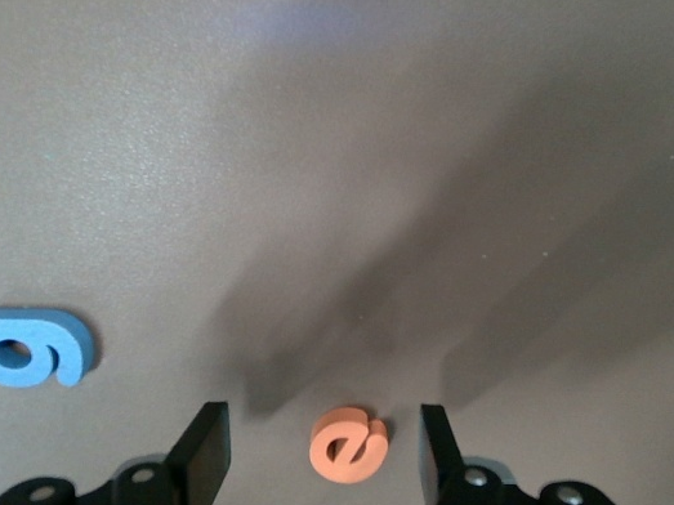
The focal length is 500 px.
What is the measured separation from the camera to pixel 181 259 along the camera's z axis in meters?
0.158

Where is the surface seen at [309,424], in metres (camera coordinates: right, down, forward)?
(-0.009, 0.060, 0.175)

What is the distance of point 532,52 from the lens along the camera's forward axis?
14.0 cm

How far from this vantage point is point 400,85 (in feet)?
0.469

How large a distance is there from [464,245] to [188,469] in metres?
0.100

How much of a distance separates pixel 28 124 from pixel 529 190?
0.149 meters

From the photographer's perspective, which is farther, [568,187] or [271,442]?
[271,442]

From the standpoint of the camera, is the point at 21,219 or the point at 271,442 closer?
the point at 21,219

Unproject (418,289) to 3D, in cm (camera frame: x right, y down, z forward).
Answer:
(2.6, 1.2, 16.1)

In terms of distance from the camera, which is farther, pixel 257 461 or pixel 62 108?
pixel 257 461

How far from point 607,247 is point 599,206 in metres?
0.014

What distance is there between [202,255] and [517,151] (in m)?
0.102

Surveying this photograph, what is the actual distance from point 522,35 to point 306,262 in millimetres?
92

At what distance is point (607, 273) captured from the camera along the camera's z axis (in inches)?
6.29

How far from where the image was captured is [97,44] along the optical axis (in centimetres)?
14.0

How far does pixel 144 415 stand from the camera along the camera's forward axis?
17.4 cm

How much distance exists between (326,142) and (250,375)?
3.20 inches

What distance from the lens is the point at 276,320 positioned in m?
0.164

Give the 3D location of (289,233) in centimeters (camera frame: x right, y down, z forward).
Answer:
(-1.5, -0.6, 15.5)

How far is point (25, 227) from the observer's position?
155 mm

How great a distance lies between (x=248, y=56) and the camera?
0.140 metres
